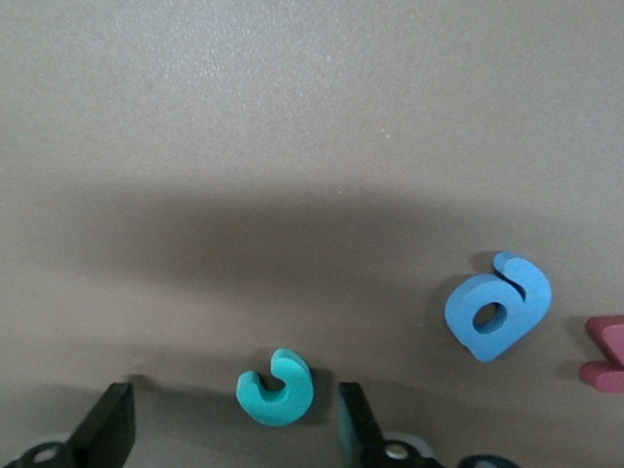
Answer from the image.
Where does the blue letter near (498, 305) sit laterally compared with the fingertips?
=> Laterally, the blue letter near (498, 305) lies away from the gripper tips by 8.7 centimetres right.
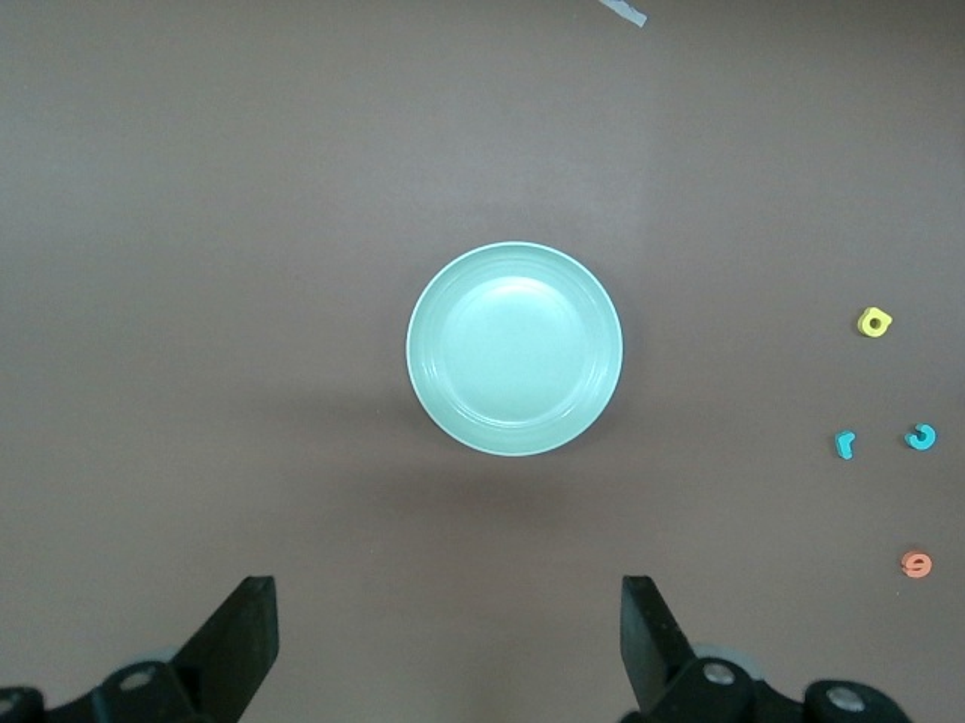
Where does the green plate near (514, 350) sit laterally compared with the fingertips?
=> Laterally, the green plate near (514, 350) lies away from the gripper tips by 3.6 centimetres right.
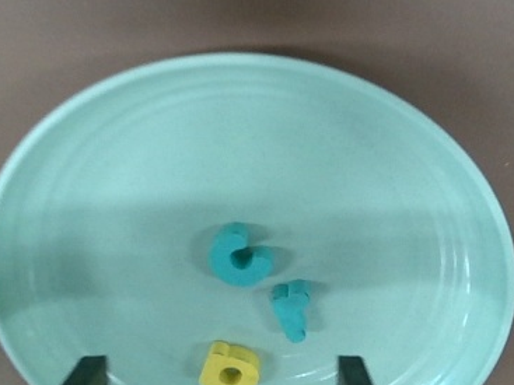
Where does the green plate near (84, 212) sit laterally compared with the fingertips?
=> Laterally, the green plate near (84, 212) lies away from the gripper tips by 5.5 centimetres left.
